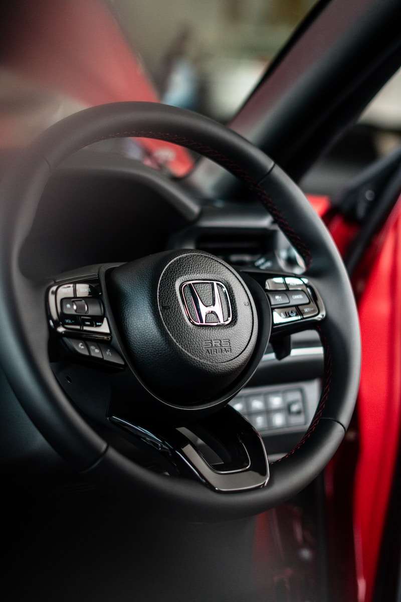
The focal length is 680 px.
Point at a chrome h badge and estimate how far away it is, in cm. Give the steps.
Location: (206, 303)
Edge pixels: (183, 283), (230, 321)
Size in pixels = √((230 − 183)² + (321 − 283)²) = 60 px
True size ≈ 5.4 cm
Distance from the camera = focal length × true size ÷ size in pixels = 680 × 5.4 ÷ 60 = 61.2 cm
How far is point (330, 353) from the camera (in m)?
0.69
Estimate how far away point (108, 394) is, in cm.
59.7
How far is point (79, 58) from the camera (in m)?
0.88
